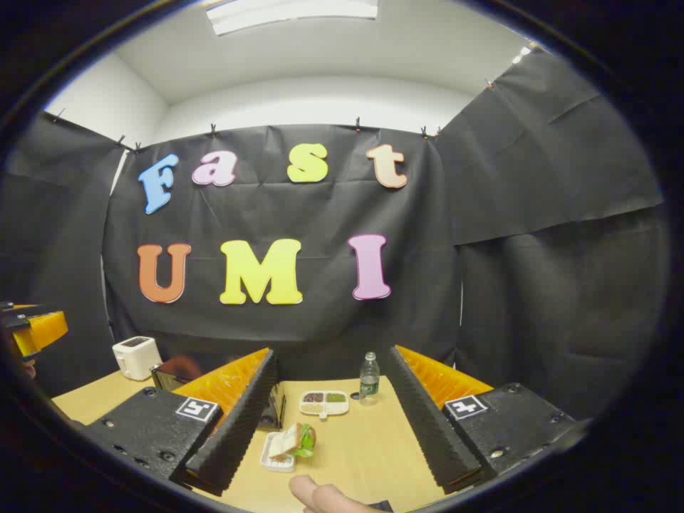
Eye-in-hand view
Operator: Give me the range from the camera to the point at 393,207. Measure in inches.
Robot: The depth is 39.6 in.
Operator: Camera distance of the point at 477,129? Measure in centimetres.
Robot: It's roughly 73.4 cm from the lens.
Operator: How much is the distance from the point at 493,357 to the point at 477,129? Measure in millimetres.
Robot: Roughly 1080 mm.
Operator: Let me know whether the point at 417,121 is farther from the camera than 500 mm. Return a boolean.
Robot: true
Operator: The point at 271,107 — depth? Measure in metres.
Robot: Its depth is about 1.216 m.
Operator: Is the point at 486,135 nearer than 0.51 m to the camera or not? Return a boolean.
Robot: false
